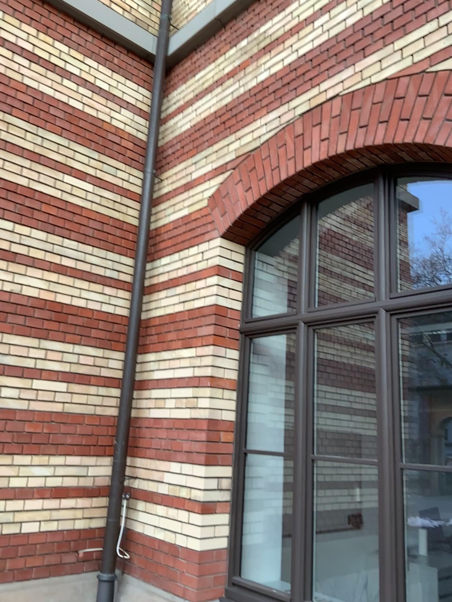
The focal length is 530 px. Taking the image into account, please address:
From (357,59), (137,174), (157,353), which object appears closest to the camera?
(357,59)

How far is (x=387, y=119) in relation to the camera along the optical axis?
2.80 metres

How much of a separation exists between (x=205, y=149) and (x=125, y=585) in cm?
317

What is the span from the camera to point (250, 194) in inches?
140

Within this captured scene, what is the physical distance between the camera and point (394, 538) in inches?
103

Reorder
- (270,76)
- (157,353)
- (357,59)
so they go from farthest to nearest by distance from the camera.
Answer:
(157,353)
(270,76)
(357,59)

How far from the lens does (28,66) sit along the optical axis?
12.9 feet

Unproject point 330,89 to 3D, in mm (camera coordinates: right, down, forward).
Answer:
(626, -1272, 3171)

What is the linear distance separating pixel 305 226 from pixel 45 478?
243 centimetres

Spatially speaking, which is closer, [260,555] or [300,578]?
[300,578]

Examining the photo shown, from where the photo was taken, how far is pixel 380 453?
2711 mm

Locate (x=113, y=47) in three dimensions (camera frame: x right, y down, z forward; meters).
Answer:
(-0.96, -2.15, 4.47)

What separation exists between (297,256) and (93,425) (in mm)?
1915

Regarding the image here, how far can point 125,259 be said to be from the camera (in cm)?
424

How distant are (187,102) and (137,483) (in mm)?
3054

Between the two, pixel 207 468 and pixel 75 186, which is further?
pixel 75 186

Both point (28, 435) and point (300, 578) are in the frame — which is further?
point (28, 435)

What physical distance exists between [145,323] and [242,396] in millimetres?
955

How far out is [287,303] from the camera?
3.90 m

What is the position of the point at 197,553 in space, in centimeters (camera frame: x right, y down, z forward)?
(-17, 154, 327)

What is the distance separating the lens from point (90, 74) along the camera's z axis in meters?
4.29

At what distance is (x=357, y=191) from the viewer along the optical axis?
3.37 meters

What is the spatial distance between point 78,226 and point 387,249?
7.65 ft
